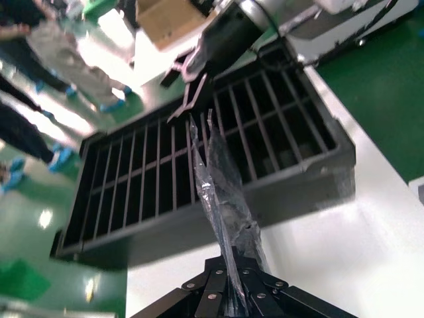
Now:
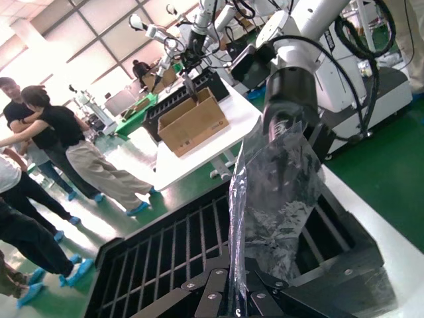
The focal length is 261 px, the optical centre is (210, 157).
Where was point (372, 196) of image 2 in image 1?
[348, 107]
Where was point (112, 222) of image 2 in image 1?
[87, 117]
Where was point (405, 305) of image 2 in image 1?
[360, 197]
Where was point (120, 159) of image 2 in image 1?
[90, 51]
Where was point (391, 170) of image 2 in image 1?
[372, 83]
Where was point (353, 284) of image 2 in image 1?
[324, 180]
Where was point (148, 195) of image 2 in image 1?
[124, 91]
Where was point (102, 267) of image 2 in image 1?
[87, 158]
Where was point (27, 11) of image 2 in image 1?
out of view
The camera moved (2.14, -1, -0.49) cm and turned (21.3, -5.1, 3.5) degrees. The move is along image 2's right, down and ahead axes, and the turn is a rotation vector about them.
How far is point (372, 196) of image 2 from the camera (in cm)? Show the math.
In image 1: (348, 107)
Lens distortion: small
Without the rotation = (348, 107) rotated by (-21.3, 5.1, -3.5) degrees = (378, 196)
Shift in x = 378 − 372 = 6 px, too small to triangulate
Estimated depth ≈ 133.1 cm
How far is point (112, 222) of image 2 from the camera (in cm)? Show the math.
In image 1: (87, 117)
Lens distortion: small
Without the rotation = (87, 117) rotated by (-21.3, 5.1, -3.5) degrees = (113, 222)
Shift in x = 113 − 112 = 1 px, too small to triangulate
Estimated depth ≈ 290.2 cm
